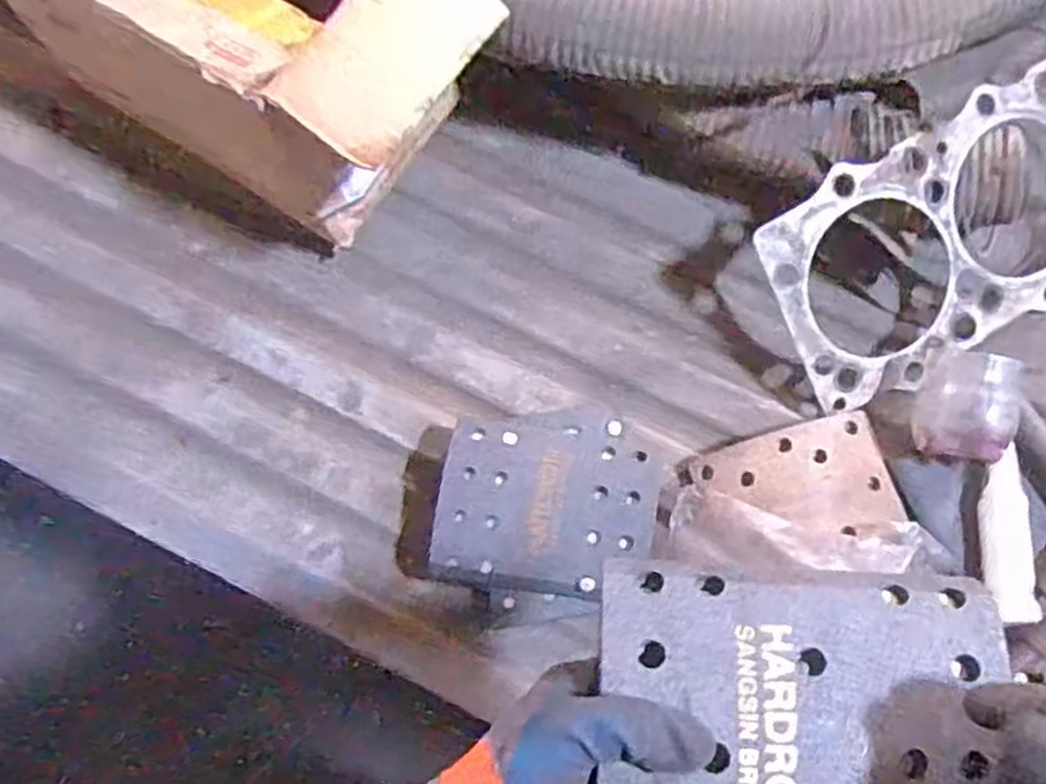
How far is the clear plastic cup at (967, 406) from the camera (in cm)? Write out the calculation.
Edge pixels: (967, 350), (967, 462)
Actual size ~ 10.5 cm
Apparent size = 462 - 350 = 112 px
Focal length ~ 860 px
Distance from the camera = focal length * actual size / apparent size = 860 * 10.5 / 112 = 80.6 cm
